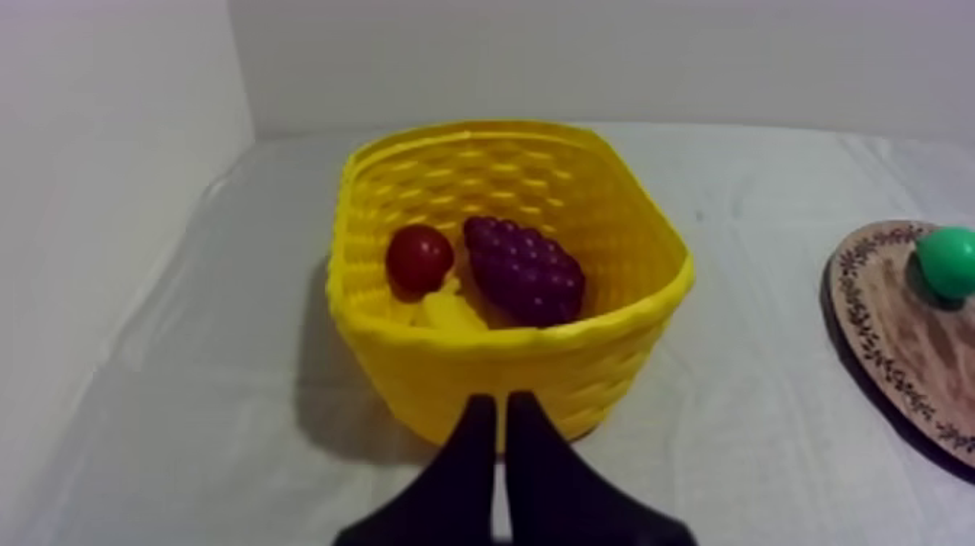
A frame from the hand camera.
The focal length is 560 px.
How wide is the small red fruit @ (420, 259) from the gripper's point of view?
A. 5.0 cm
B. 3.5 cm

A

Would you say the basket @ (610, 349) or the pear @ (952, 262) is farther from the camera?
A. the basket
B. the pear

B

the depth at the small red fruit @ (420, 259)?
A. 67.0 cm
B. 108.4 cm
C. 175.6 cm
D. 41.3 cm

D

